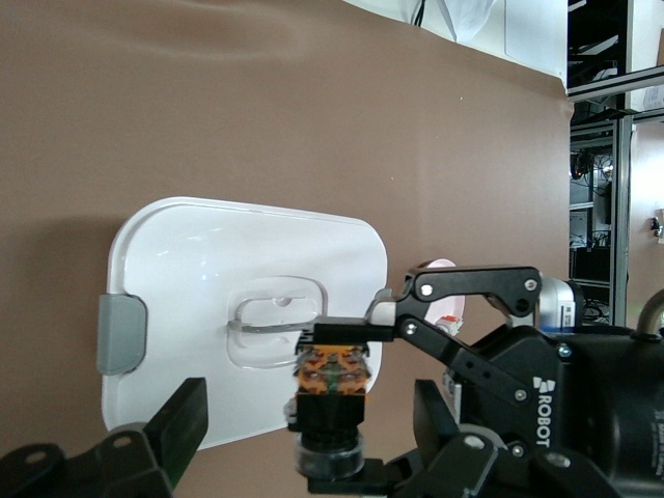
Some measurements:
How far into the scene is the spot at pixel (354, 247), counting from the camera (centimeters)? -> 49.3
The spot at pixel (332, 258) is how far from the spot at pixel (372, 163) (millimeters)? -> 309
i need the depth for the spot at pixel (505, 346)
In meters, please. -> 0.195
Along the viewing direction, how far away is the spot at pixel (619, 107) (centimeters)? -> 174.7
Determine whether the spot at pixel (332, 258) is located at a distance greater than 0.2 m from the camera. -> Yes.
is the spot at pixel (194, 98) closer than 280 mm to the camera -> No.
